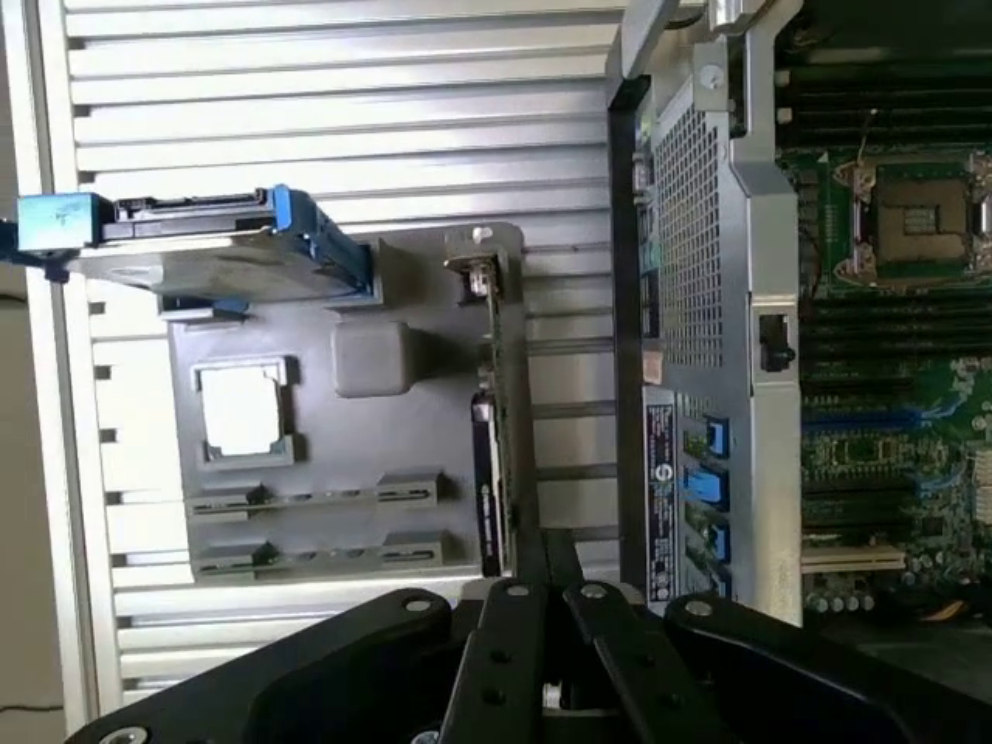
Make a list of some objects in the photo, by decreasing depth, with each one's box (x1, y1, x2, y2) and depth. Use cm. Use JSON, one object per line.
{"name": "gray component tray", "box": [169, 228, 490, 567], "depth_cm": 37.2}
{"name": "green motherboard", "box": [780, 147, 992, 617], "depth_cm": 35.7}
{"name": "gray plastic block", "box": [332, 319, 417, 398], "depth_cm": 23.1}

